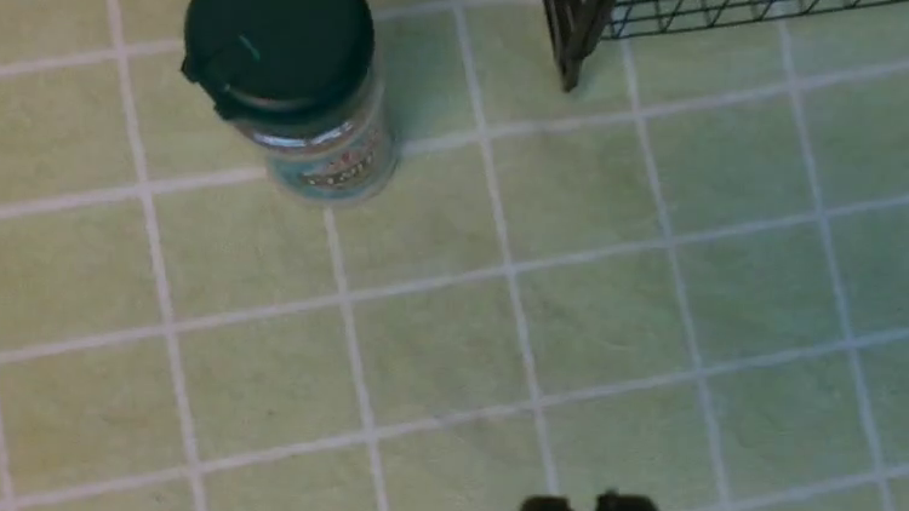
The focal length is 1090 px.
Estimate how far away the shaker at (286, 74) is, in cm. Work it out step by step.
Real span ≈ 3.4 cm
Edge pixels: (202, 89), (378, 59)
Apparent span = √((378 - 202)² + (89 - 59)²) = 179 px
Depth = focal length · real span / apparent span = 1090 · 3.4 / 179 = 20.7 cm
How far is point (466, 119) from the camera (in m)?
0.315
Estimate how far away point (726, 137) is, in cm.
32.3
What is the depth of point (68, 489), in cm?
29.6
